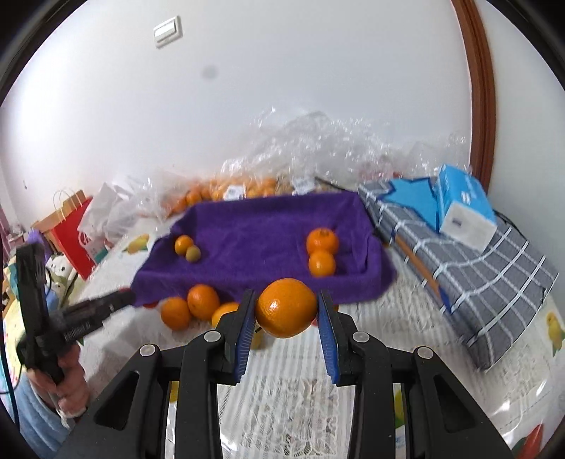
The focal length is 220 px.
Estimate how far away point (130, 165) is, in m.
0.571
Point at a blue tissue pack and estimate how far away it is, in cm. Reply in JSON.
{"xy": [468, 219], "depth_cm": 21.7}
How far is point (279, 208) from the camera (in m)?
0.397
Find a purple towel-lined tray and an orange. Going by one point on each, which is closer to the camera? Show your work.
Purple towel-lined tray: pixel (251, 243), depth ≈ 34.6 cm
Orange: pixel (287, 306), depth ≈ 10.2 cm
Depths: 10.2 < 34.6
Closer: orange
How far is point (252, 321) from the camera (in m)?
0.100
